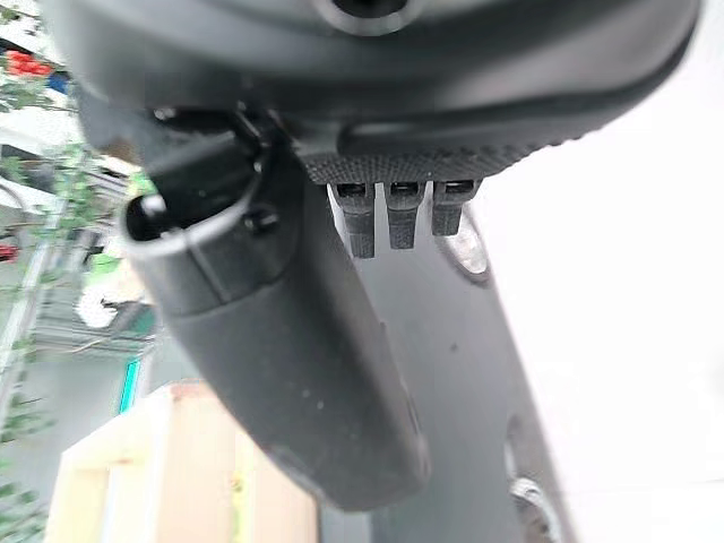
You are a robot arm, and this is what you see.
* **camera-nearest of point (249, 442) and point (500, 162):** Point (500, 162)
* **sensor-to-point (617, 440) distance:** 0.49 meters
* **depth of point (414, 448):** 0.10 meters
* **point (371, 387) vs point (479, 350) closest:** Point (371, 387)
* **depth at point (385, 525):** 0.29 meters
